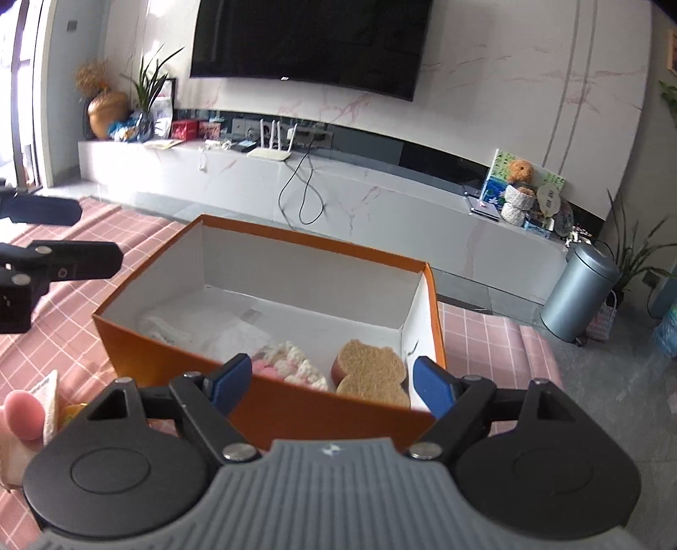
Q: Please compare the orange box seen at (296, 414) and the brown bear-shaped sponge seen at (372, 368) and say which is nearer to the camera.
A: the orange box
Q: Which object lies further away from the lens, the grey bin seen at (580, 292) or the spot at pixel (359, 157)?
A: the spot at pixel (359, 157)
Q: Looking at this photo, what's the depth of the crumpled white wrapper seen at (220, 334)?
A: approx. 32.3 centimeters
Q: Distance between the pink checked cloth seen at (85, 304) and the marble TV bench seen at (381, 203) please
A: approx. 118.1 centimeters
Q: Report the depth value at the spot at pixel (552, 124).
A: approx. 108.2 centimeters
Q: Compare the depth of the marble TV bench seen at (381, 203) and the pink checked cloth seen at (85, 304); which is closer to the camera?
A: the pink checked cloth
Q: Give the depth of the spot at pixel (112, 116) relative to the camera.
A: approx. 150.2 centimeters
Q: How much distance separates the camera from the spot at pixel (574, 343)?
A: approx. 112.2 centimeters
